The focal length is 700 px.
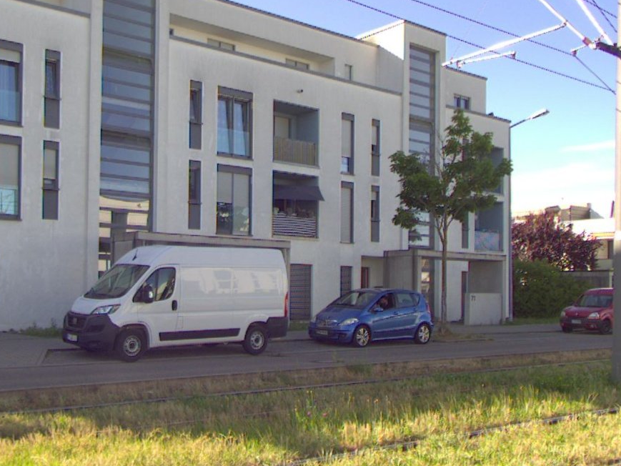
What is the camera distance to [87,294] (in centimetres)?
1441

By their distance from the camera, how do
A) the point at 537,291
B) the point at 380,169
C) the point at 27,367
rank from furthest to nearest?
the point at 537,291
the point at 380,169
the point at 27,367

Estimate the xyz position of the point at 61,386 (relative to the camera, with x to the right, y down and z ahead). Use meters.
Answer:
(-3.28, 1.95, 8.85)

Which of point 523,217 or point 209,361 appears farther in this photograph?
point 523,217

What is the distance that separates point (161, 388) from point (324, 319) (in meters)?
10.8

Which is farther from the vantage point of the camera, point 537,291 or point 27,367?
point 537,291

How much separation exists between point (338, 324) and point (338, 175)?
1208 centimetres

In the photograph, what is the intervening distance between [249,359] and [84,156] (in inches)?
458

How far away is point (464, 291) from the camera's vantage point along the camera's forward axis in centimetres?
3081

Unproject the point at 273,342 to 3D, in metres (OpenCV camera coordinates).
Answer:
(-0.96, 2.68, 17.85)

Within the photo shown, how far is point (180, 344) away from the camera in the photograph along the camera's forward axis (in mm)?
16494

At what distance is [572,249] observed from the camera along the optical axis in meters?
50.1

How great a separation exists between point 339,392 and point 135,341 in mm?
6231

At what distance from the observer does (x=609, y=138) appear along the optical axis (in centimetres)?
1255

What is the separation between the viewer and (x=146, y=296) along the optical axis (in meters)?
14.8

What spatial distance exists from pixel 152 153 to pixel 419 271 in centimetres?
1606

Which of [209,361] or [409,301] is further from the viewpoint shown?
[409,301]

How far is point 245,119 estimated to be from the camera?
89.9ft

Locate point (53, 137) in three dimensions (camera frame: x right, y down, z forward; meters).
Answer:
(-8.10, -2.95, 21.47)

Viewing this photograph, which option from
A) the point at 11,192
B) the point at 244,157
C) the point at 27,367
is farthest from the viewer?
the point at 244,157

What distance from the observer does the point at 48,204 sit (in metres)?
21.3

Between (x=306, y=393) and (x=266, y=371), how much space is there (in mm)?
2193

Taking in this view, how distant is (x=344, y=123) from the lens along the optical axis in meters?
31.1
